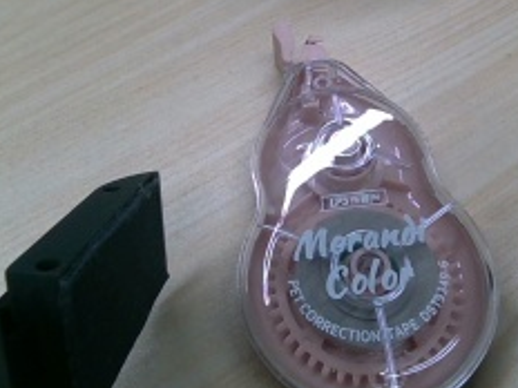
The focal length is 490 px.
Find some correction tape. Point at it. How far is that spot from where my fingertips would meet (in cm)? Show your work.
Where the fingertips would meet: at (347, 208), depth: about 11.4 cm
Correction tape: at (369, 293), depth: about 9.3 cm
Ahead = object depth - fingertip depth = 9.3 - 11.4 = -2.1 cm
Right of the fingertips: about 0.3 cm
Down from the fingertips: about 1.5 cm
Total distance = sqrt(ahead^2 + right^2 + down^2) = sqrt((-2.1)^2 + 0.3^2 + 1.5^2) = 2.6 cm
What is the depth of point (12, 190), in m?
0.118
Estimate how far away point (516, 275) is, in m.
0.110
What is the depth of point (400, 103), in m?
0.132
